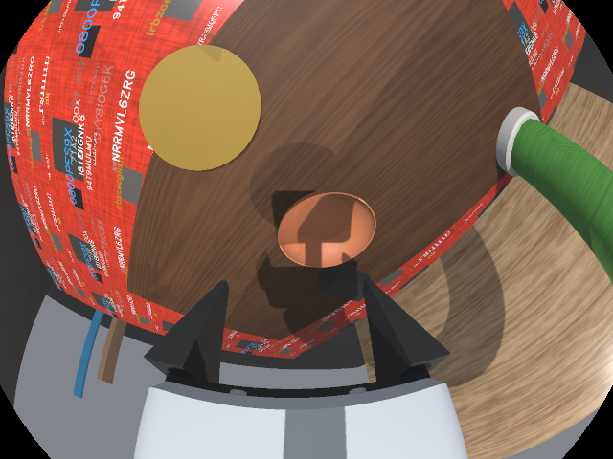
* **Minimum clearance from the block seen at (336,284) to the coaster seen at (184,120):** 16 centimeters
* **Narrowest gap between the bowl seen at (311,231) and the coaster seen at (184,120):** 6 centimeters
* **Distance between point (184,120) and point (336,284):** 22 centimeters
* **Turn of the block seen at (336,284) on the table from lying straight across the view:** 35 deg
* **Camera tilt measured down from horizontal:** 48 deg
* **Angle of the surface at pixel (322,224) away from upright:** 90 deg
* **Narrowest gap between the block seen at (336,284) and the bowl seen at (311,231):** 3 centimeters
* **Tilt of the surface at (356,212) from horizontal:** 39 deg
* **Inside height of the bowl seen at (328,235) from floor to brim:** 2 centimeters
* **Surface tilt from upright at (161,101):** 90 deg
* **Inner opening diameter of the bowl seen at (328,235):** 9 centimeters
